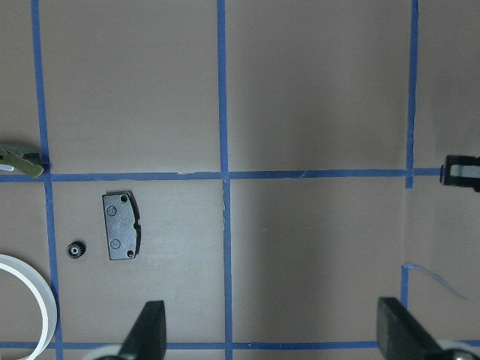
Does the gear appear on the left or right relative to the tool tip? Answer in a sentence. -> It's left for the gear.
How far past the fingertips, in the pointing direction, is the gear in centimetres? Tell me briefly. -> Looks like 29.9 cm.
